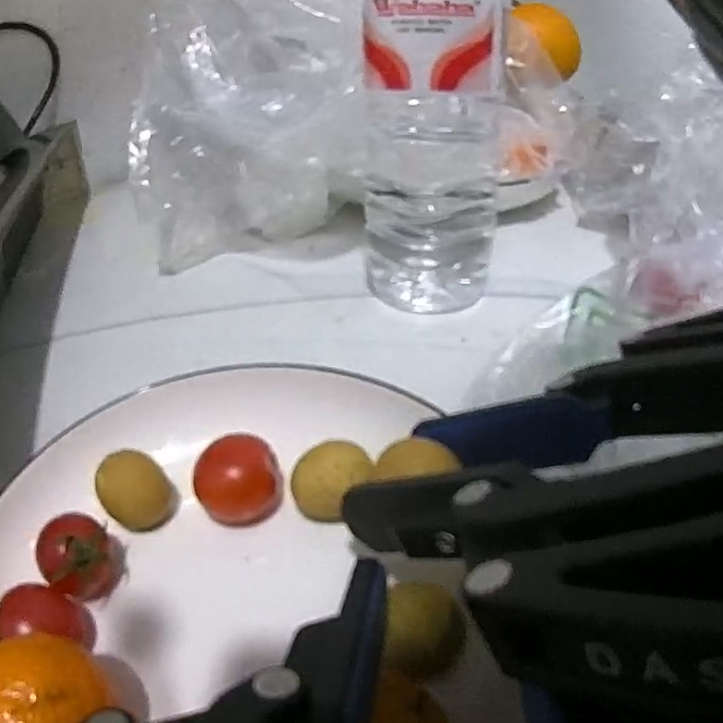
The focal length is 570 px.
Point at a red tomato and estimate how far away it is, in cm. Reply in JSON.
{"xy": [238, 477], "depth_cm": 16.0}
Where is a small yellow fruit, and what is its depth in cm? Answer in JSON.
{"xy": [134, 489], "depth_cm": 15.6}
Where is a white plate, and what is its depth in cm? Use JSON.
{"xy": [206, 606], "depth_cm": 15.1}
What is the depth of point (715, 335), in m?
0.125
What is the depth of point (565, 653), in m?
0.067
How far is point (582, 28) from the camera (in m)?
0.504
